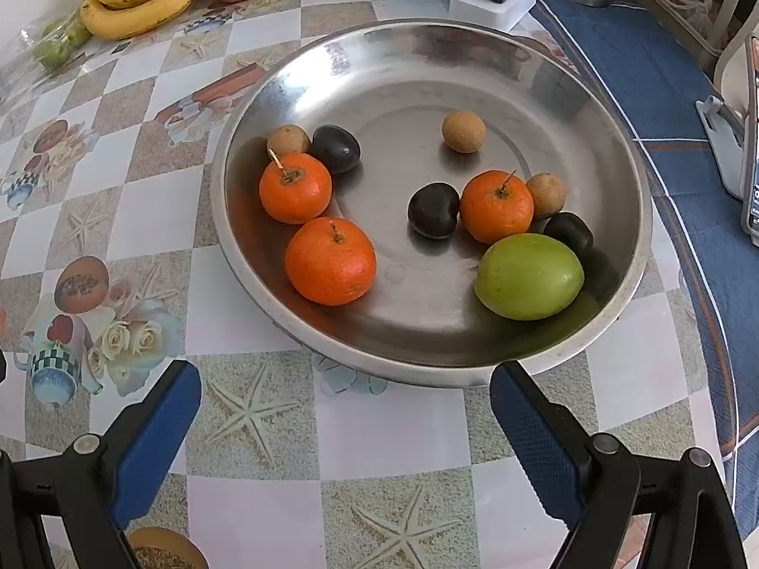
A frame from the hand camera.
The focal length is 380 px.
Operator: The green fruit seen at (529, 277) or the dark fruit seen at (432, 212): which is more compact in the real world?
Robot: The dark fruit.
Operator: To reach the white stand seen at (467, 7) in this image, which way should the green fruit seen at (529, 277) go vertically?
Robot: Up.
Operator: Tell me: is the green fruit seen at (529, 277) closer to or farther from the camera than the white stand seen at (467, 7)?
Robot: Closer.
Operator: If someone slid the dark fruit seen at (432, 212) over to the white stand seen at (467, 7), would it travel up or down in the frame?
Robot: Up.
